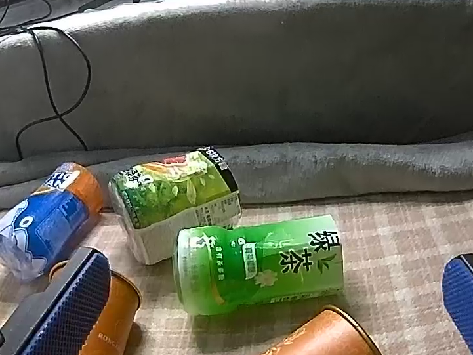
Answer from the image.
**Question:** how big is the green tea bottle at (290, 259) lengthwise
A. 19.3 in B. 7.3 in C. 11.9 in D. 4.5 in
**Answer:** D. 4.5 in

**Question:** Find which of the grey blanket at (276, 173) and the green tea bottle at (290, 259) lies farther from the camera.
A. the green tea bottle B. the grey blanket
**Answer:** B. the grey blanket

